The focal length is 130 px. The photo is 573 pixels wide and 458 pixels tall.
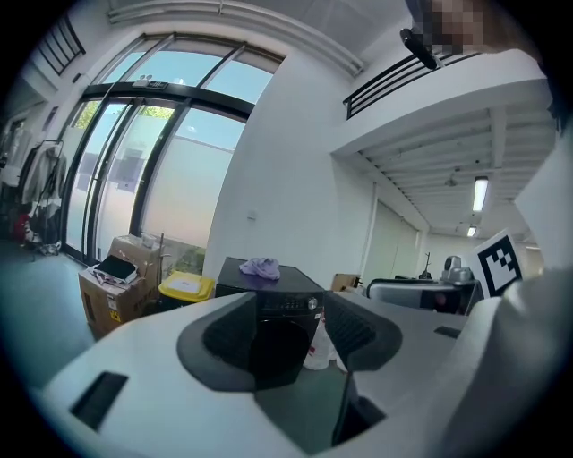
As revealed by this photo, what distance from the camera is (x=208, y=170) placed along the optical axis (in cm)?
139.2

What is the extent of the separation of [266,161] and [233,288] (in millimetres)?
1294

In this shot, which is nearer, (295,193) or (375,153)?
(295,193)

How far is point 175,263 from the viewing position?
1.305 meters

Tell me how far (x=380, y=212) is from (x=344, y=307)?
10.161 feet

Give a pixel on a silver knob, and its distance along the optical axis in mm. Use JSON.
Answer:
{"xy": [312, 304], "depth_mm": 648}

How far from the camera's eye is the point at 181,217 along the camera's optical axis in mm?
1282

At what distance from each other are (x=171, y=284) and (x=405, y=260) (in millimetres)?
5081

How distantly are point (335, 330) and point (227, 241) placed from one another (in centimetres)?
133.7

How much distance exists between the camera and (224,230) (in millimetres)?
1230

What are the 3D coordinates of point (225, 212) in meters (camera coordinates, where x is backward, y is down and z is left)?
(-1.226, -0.144, 0.622)

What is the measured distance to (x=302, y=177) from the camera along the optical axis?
1558 mm

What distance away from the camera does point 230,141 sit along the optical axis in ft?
4.884

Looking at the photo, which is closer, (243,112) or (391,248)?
(243,112)

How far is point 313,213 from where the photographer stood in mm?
1649

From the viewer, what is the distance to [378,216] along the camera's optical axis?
8.153ft

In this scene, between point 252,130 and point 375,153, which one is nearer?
point 252,130

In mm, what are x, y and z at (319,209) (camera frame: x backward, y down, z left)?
(-1679, -224, -378)
